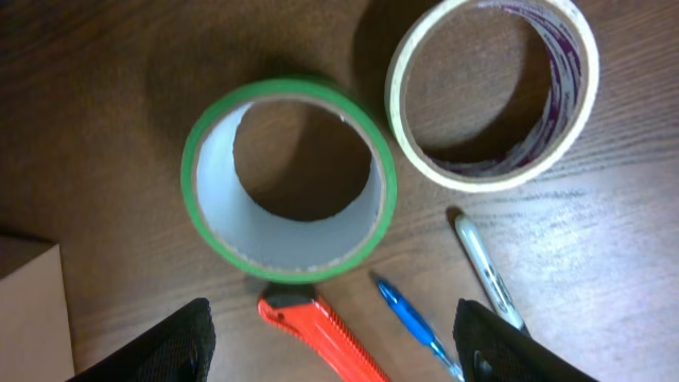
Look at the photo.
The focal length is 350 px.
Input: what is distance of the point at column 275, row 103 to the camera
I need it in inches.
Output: 7.0 inches.
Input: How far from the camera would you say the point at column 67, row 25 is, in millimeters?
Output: 167 millimeters.
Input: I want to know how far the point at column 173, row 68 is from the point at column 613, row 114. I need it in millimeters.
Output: 227 millimeters.
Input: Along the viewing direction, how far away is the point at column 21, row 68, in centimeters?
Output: 17.5 centimeters.
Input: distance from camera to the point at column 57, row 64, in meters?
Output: 0.174 meters.
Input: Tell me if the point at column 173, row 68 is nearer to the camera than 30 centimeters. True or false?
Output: True.
